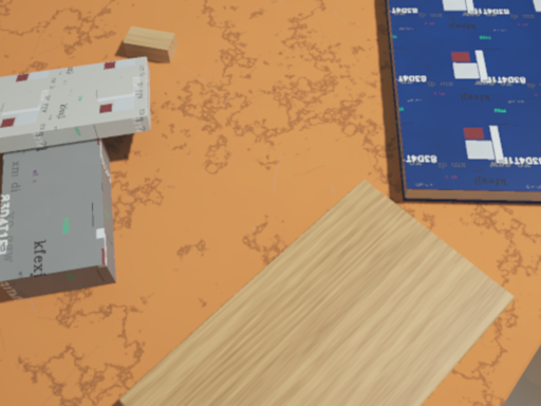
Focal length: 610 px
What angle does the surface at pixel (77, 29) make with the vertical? 90 degrees
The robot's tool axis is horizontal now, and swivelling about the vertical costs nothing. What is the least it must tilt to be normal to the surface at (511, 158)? 90 degrees
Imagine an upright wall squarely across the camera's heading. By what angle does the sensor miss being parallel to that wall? 59 degrees
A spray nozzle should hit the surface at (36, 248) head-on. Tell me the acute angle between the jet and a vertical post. 0 degrees
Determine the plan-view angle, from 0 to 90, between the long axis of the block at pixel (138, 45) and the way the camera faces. 75 degrees
